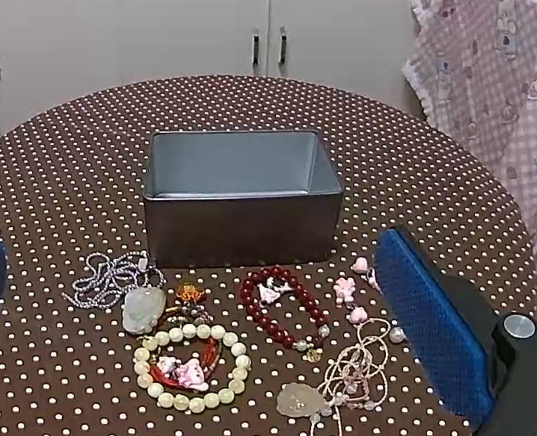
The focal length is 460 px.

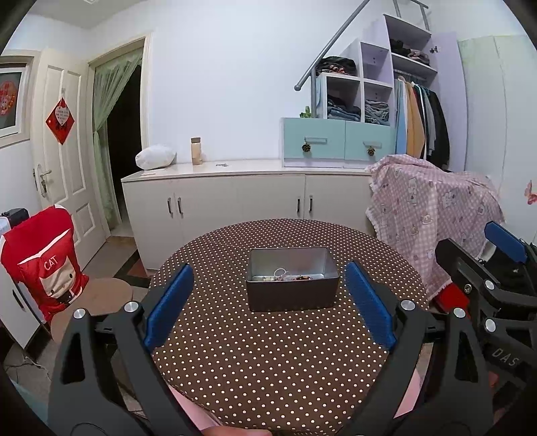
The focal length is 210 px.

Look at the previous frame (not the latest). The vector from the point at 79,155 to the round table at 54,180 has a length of 0.050 m.
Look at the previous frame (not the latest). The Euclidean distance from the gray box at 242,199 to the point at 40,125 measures 0.317 m.
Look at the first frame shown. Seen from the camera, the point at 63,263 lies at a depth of 0.334 m.
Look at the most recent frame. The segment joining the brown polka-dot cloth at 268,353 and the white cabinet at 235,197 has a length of 0.952 m.
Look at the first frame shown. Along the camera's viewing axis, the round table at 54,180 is 0.413 m out.
